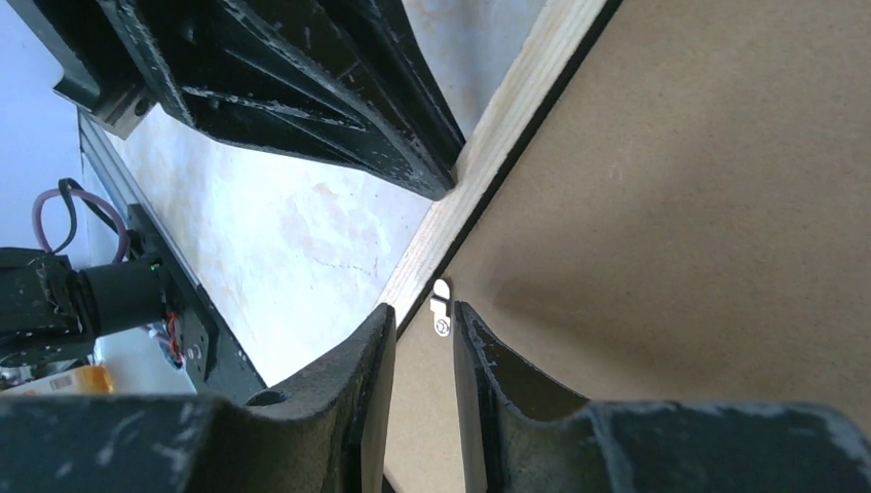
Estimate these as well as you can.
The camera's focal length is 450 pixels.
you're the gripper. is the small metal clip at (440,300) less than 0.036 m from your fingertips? Yes
